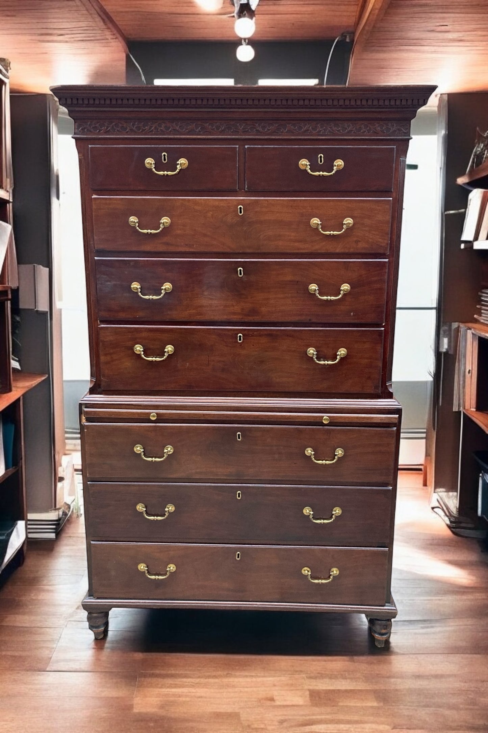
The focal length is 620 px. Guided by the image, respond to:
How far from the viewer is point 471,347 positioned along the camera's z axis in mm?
2768

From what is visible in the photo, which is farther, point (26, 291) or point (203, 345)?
point (26, 291)

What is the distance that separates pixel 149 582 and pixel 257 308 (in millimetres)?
989

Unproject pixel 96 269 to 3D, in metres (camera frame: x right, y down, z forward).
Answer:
(-0.48, -0.31, 2.01)

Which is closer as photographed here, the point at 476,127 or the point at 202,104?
the point at 202,104

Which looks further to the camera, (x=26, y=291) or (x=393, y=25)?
(x=26, y=291)

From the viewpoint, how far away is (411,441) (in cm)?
390

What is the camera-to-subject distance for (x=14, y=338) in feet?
9.25

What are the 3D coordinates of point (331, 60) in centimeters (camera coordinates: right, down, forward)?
(37, -128, 261)

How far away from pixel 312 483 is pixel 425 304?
7.53ft

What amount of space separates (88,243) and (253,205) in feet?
1.78

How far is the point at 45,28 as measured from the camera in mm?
2092

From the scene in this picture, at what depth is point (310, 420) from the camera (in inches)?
79.6

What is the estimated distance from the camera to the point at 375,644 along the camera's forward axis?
2.15 meters

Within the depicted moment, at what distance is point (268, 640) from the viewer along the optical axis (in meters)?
2.18

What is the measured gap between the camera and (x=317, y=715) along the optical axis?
182 centimetres

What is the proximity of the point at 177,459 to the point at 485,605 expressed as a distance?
1.34m

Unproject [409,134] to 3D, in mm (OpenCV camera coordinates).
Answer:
(507, -708, 1903)

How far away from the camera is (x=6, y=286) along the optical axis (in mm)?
2406

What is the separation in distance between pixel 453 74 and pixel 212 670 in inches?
96.4

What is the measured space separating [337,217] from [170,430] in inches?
34.2
